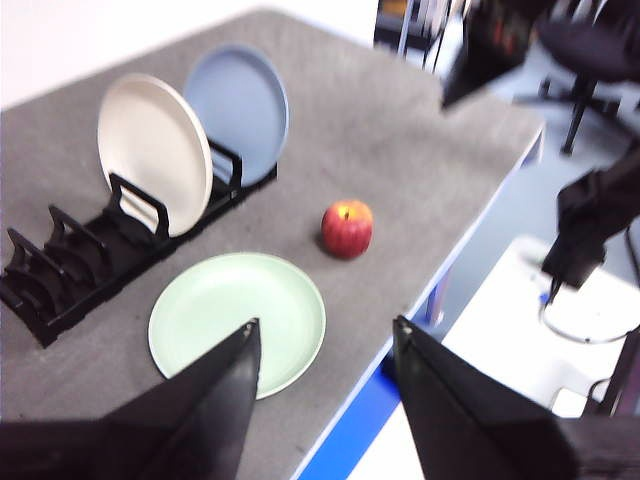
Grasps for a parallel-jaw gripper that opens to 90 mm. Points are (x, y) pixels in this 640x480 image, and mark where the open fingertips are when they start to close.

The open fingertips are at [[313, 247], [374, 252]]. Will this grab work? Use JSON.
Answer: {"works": false, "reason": "slips"}

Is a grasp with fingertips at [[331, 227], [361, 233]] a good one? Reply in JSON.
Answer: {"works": false, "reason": "too_narrow"}

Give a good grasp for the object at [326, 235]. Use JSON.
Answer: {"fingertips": [[314, 225], [378, 236]]}

